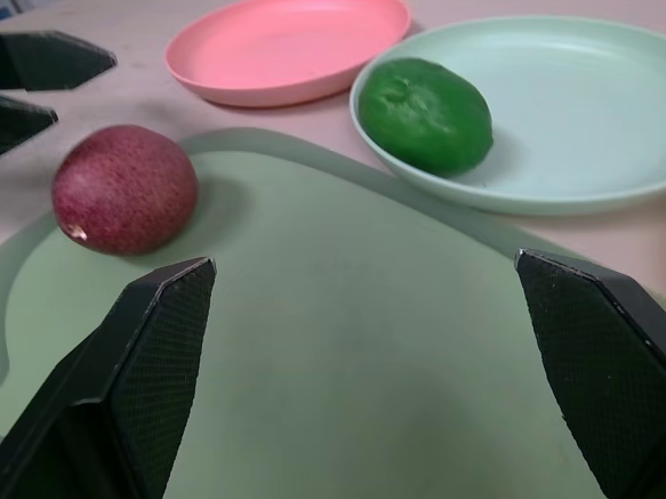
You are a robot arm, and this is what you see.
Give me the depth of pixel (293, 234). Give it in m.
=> 0.225 metres
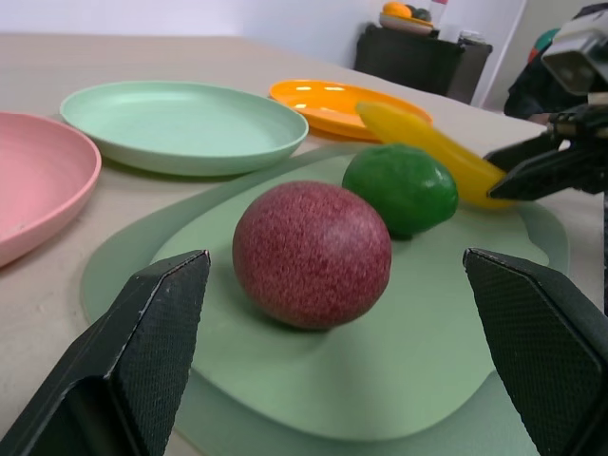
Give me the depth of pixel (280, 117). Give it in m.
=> 0.357 metres
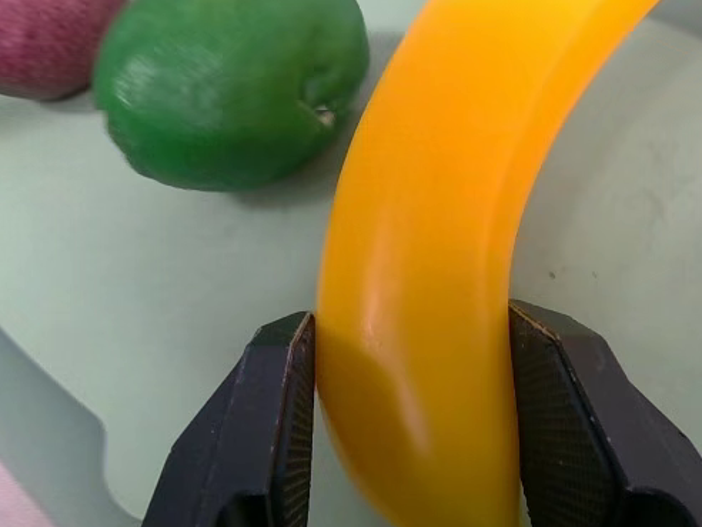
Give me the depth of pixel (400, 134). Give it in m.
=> 0.092 metres
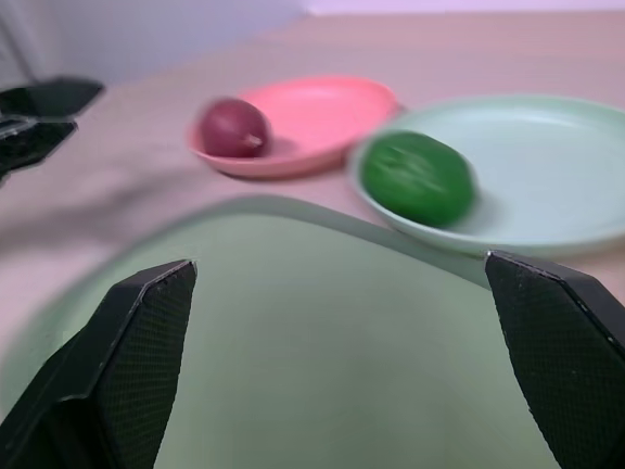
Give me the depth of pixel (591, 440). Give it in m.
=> 0.066 metres
